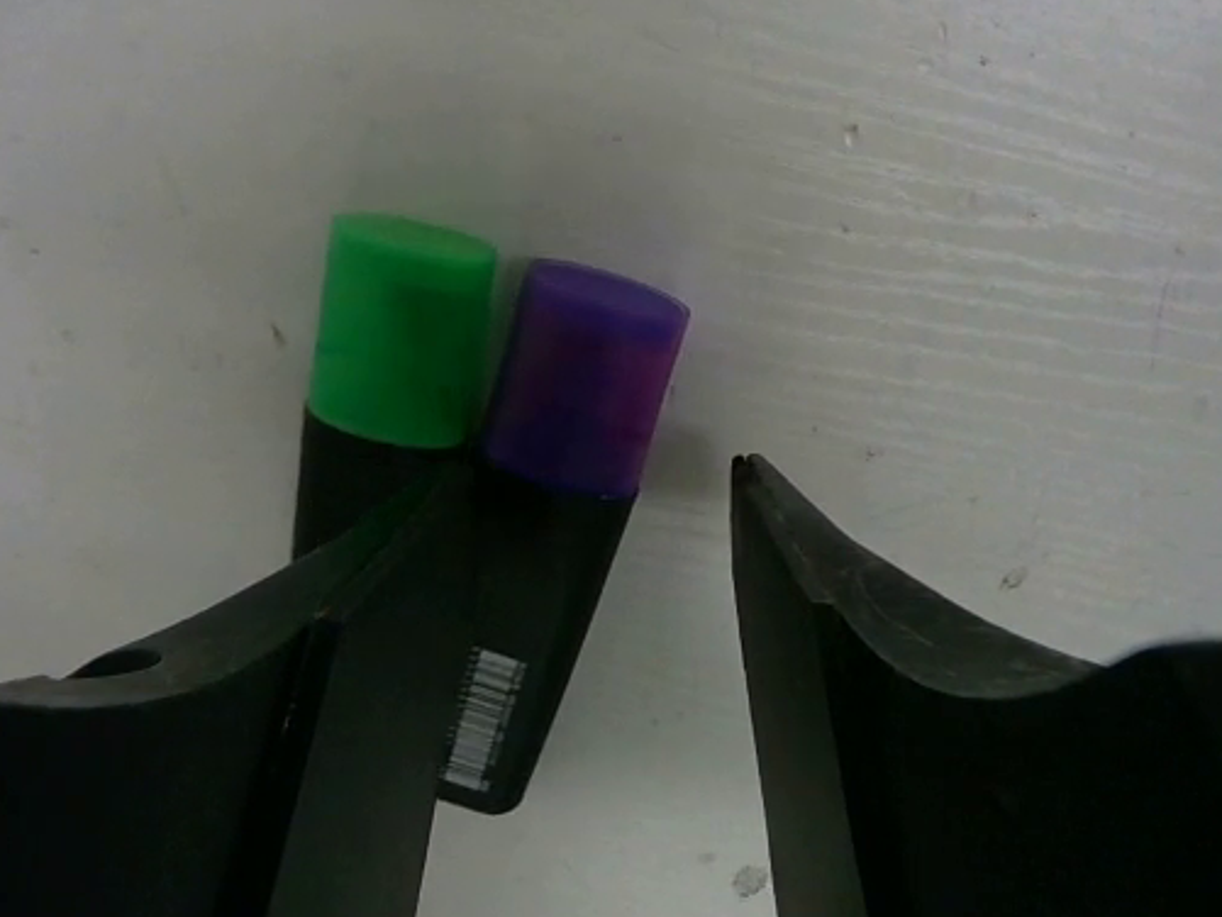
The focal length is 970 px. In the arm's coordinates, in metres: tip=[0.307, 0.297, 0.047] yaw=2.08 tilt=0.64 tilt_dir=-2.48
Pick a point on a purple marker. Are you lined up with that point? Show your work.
Purple marker: pixel (581, 384)
Spot straight below the gripper: (603, 476)
Error right in the image ≈ -0.002 m
Error up in the image ≈ 0.015 m
Image right, in the arm's axes = (cos(yaw), sin(yaw)) = (cos(2.08), sin(2.08)) = (-0.487, 0.873)
Image up, in the arm's axes = (-sin(yaw), cos(yaw)) = (-0.873, -0.487)
Move = error right × image right + error up × image up = -0.002 × (-0.487, 0.873) + 0.015 × (-0.873, -0.487) = (-0.012, -0.009) m
Goal = tip + move = (0.307, 0.297) + (-0.012, -0.009) = (0.295, 0.288) m
Distance to move = √((-0.012)² + (-0.009)²) = 0.015 m
Lined up (within 0.02 m)? 0.015 < 0.02, so yes
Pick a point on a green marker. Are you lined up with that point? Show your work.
Green marker: pixel (406, 330)
Spot straight below the gripper: (603, 476)
Error right in the image ≈ -0.029 m
Error up in the image ≈ 0.023 m
Image right, in the arm's axes = (cos(yaw), sin(yaw)) = (cos(2.08), sin(2.08)) = (-0.487, 0.873)
Image up, in the arm's axes = (-sin(yaw), cos(yaw)) = (-0.873, -0.487)
Move = error right × image right + error up × image up = -0.029 × (-0.487, 0.873) + 0.023 × (-0.873, -0.487) = (-0.006, -0.037) m
Goal = tip + move = (0.307, 0.297) + (-0.006, -0.037) = (0.301, 0.260) m
Distance to move = √((-0.006)² + (-0.037)²) = 0.037 m
Lined up (within 0.02 m)? 0.037 ≥ 0.02, so no
